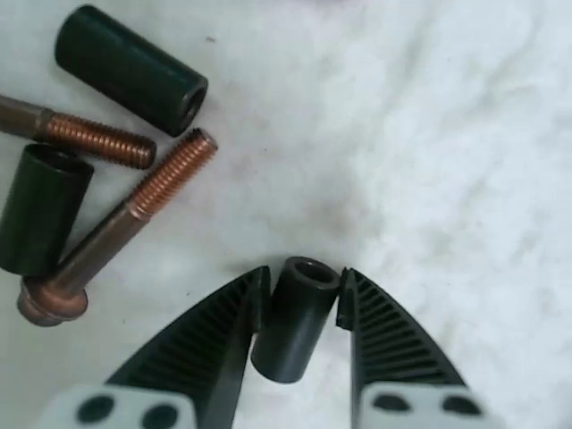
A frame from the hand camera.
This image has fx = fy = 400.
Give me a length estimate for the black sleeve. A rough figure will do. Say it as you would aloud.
four centimetres
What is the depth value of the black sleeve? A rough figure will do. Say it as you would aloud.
twelve centimetres
